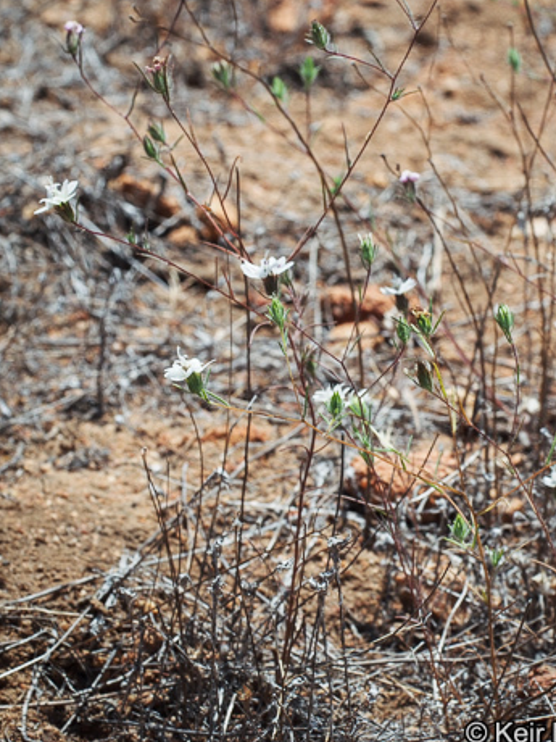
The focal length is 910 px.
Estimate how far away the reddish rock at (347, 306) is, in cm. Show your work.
Endpoints: (321, 305), (394, 299)
Actual span ≈ 22.0 cm
Span in pixels = √((394 − 321)² + (305 − 299)²) = 73 px
Distance from the camera = focal length × actual span / span in pixels = 910 × 22.0 / 73 = 274.2 cm
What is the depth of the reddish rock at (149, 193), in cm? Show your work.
Endpoints: (117, 177), (176, 212)
Actual span ≈ 23.5 cm
Span in pixels = √((176 − 117)² + (212 − 177)²) = 69 px
Distance from the camera = focal length × actual span / span in pixels = 910 × 23.5 / 69 = 309.9 cm
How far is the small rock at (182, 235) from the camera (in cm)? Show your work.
Endpoints: (165, 238), (199, 238)
Actual span ≈ 11.4 cm
Span in pixels = 199 − 165 = 34 px
Distance from the camera = focal length × actual span / span in pixels = 910 × 11.4 / 34 = 305.1 cm
